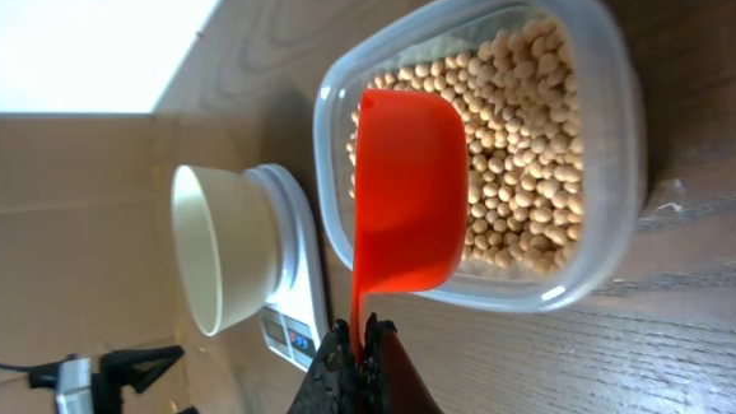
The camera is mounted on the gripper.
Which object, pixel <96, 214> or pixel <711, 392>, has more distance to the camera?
Probably pixel <96, 214>.
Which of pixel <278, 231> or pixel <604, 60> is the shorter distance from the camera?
Pixel <604, 60> sits closer.
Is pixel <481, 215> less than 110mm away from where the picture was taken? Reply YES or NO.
NO
